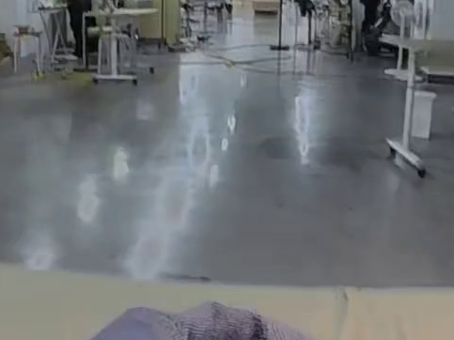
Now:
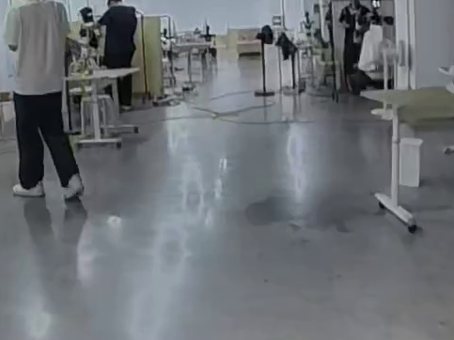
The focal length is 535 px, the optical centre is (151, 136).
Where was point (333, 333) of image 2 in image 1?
[343, 257]
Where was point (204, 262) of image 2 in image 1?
[217, 188]
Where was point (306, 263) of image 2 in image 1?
[318, 195]
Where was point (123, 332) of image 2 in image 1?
[138, 244]
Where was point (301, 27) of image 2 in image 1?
out of view
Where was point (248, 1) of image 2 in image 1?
out of view
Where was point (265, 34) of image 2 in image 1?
out of view
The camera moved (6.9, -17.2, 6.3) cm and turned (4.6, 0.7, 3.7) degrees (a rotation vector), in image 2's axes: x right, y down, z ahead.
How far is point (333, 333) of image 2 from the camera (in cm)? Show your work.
Same point in image 1: (343, 257)
Lens distortion: too large to triangulate
Depth ≈ 189.7 cm
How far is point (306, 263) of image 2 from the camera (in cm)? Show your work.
Same point in image 1: (318, 195)
Lens distortion: too large to triangulate
Depth ≈ 253.3 cm
